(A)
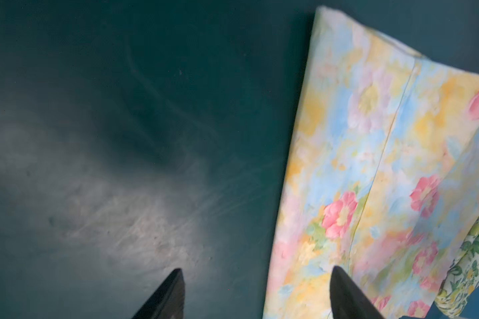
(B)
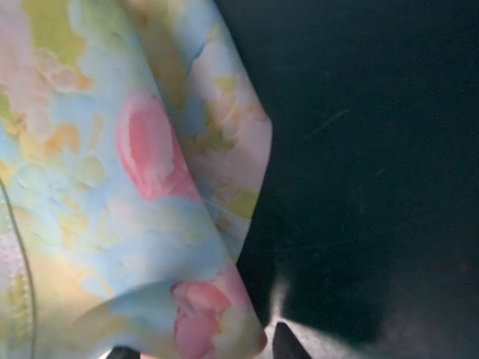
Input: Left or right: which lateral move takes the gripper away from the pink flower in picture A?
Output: Left.
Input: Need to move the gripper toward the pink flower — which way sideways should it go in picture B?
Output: Left.
